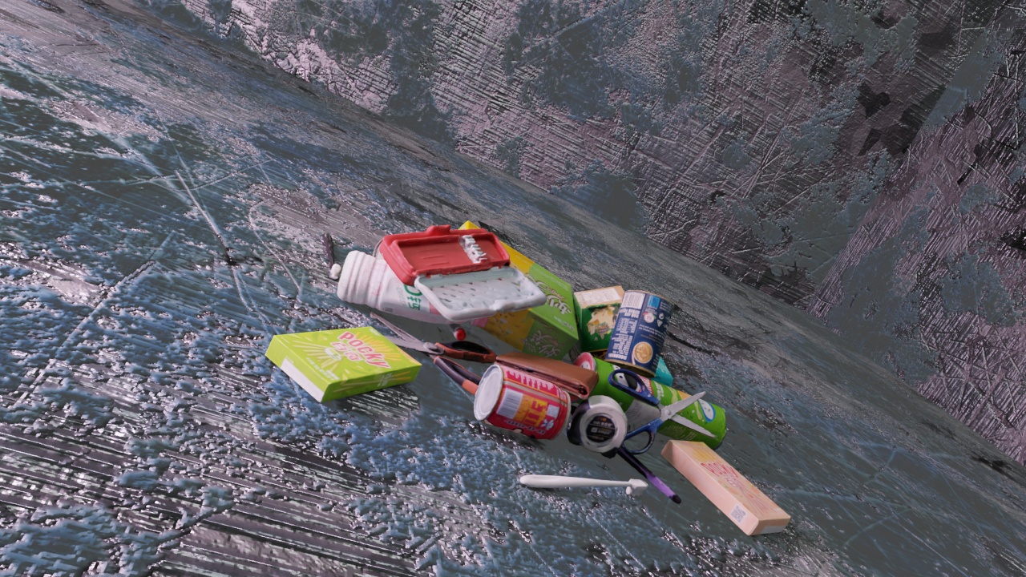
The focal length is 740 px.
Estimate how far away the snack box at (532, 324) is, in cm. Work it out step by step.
Edges: (502, 242), (562, 358)
True size ≈ 19.6 cm
Size in the image = √((562 - 502)² + (358 - 242)²) = 131 px
Depth = focal length × true size / size in the image = 740 × 19.6 / 131 = 110.7 cm
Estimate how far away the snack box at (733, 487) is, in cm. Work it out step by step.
Edges: (669, 440), (777, 533)
True size ≈ 18.4 cm
Size in the image = √((777 - 669)² + (533 - 440)²) = 143 px
Depth = focal length × true size / size in the image = 740 × 18.4 / 143 = 95.2 cm
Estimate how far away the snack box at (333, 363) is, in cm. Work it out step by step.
Edges: (281, 369), (412, 357)
True size ≈ 14.0 cm
Size in the image = √((412 - 281)² + (369 - 357)²) = 132 px
Depth = focal length × true size / size in the image = 740 × 14.0 / 132 = 78.5 cm
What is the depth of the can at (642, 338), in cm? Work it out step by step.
Edges: (651, 293), (629, 368)
True size ≈ 11.3 cm
Size in the image = √((651 - 629)² + (368 - 293)²) = 78 px
Depth = focal length × true size / size in the image = 740 × 11.3 / 78 = 107.2 cm
